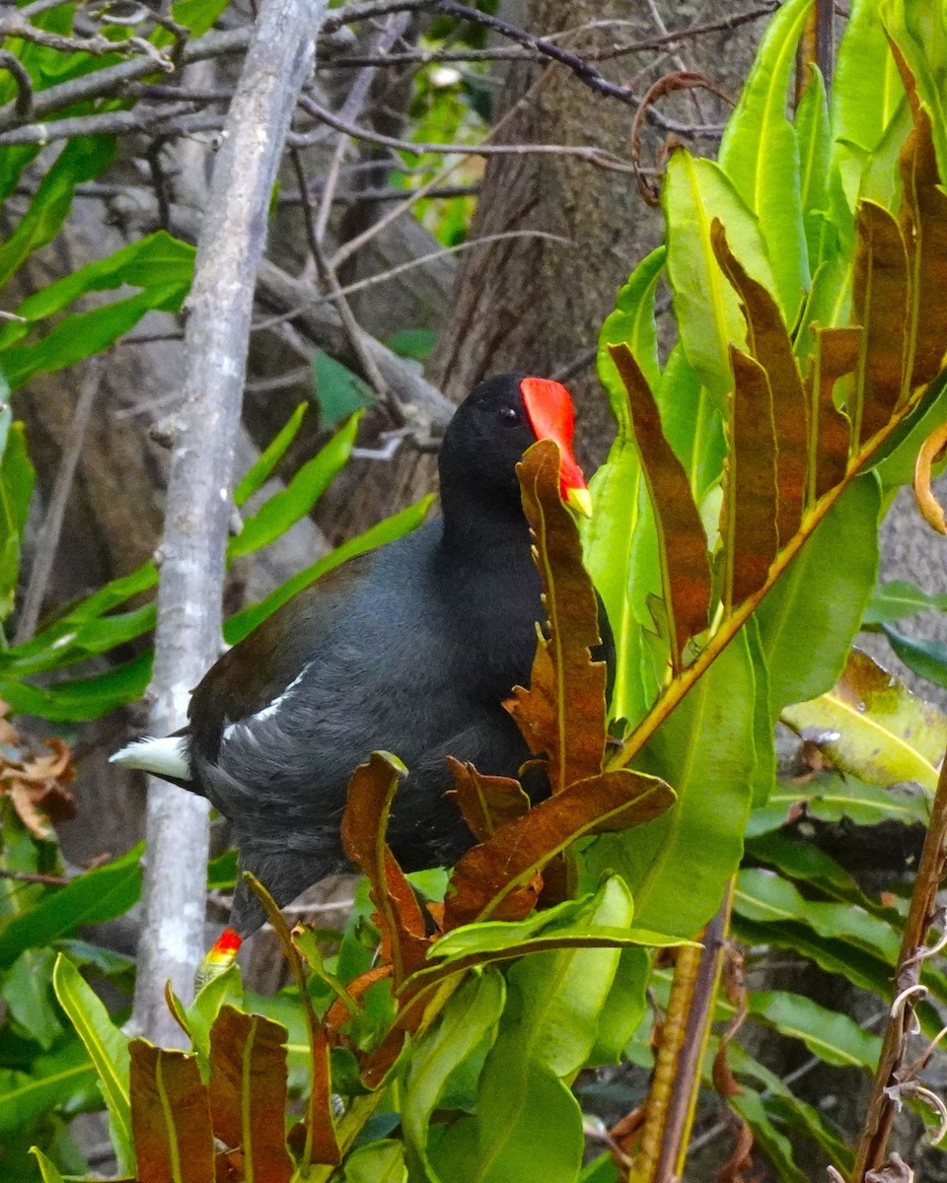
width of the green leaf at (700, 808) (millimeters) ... 30
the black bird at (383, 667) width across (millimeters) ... 104
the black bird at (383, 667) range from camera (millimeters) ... 684
